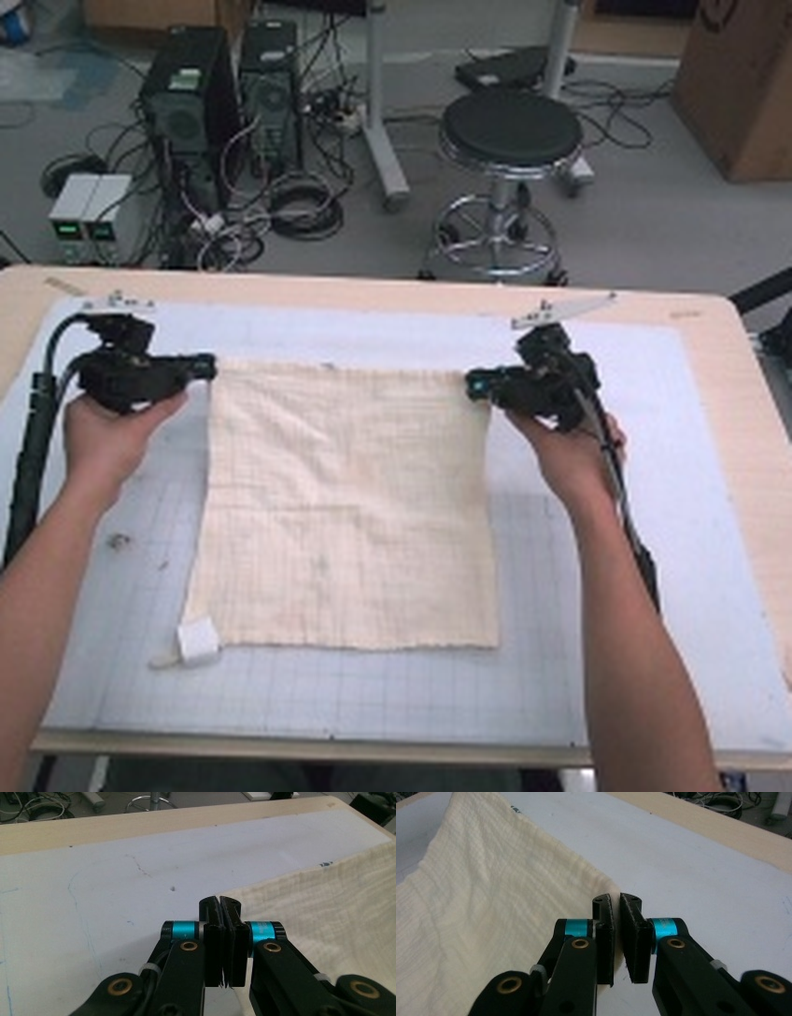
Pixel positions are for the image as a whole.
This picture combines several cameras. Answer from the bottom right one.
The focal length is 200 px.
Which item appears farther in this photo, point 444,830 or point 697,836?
point 444,830

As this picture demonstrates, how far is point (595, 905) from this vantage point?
99 millimetres

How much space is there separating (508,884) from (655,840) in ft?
0.608

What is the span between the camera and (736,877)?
0.679 ft

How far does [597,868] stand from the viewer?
0.239 meters

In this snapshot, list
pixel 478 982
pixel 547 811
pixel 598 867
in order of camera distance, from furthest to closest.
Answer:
pixel 547 811 → pixel 598 867 → pixel 478 982

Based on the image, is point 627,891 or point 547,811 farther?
point 547,811

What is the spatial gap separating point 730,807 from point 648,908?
1404mm

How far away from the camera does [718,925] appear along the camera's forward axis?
181mm

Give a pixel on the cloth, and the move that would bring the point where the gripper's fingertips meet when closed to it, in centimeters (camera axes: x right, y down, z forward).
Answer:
[490,893], offset (-12.9, -1.8, 12.2)

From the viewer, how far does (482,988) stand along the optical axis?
0.177 m

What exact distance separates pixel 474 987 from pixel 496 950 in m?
0.036

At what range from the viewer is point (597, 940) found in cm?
7.8

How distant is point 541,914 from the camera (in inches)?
7.80

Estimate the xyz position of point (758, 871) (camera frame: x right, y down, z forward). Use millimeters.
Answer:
(170, -33, 207)

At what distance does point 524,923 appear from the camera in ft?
0.663

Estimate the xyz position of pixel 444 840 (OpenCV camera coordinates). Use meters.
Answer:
(-0.222, -0.093, 0.299)

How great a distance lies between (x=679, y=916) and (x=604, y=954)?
0.448 feet
